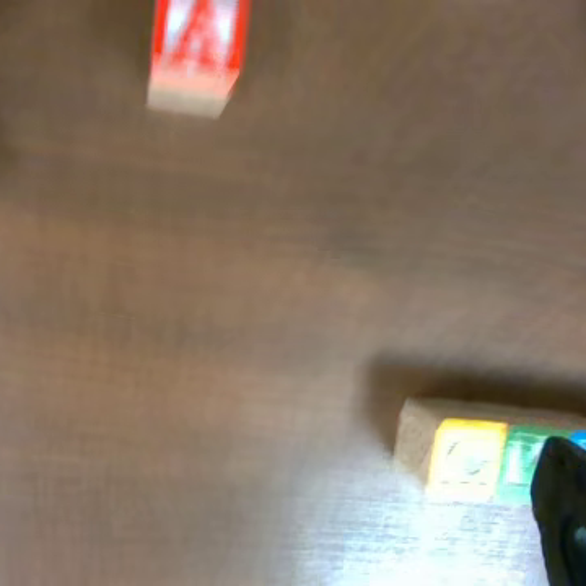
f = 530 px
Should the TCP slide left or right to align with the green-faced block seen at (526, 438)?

Right

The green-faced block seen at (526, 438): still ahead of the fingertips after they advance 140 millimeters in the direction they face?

No

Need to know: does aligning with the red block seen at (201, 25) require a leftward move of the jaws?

Yes

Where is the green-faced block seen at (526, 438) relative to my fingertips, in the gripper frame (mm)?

117 millimeters right, then 74 millimeters down, then 95 millimeters forward

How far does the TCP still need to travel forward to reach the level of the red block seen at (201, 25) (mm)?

Approx. 125 millimeters

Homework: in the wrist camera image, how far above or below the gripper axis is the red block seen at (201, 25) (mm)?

76 millimeters up

